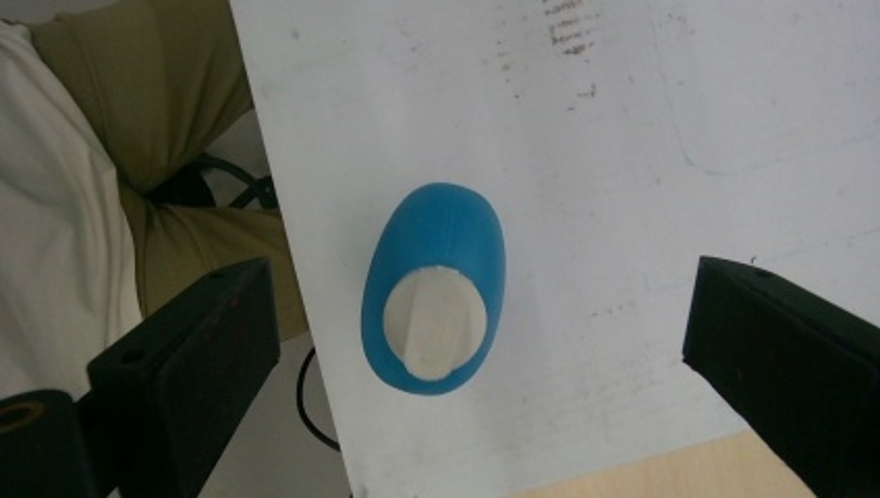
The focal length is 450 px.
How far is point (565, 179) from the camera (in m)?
0.338
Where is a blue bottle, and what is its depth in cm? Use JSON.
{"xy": [434, 301], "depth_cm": 13.8}
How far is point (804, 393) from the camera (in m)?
0.068
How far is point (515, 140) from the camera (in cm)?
33.4
